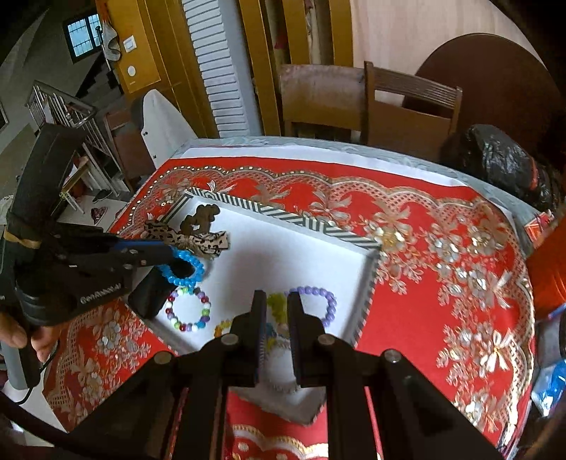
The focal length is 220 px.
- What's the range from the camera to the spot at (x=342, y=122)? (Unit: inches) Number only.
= 29.6
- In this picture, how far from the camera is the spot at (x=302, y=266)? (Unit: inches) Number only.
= 11.2
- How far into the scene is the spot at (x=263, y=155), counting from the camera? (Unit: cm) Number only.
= 45.5
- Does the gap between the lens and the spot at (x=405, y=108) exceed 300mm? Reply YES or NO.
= YES
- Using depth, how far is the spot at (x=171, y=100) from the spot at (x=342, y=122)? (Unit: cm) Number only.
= 81.4
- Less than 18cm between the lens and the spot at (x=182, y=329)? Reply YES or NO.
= NO
